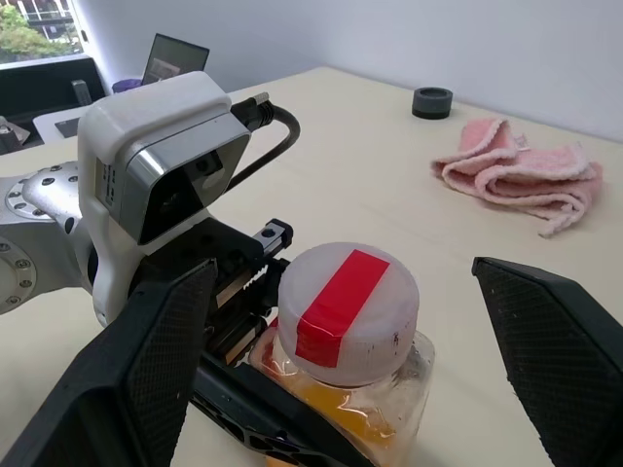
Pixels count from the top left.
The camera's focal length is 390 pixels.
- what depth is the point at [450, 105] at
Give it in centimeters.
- 62.5 cm, roughly.
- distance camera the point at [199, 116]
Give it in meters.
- About 0.123 m.
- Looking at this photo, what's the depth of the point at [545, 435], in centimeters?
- Depth: 7.3 cm.
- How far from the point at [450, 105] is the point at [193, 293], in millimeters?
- Approximately 638 mm.
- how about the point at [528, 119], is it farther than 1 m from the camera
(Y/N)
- N
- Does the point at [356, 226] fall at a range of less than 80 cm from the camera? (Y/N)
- Y
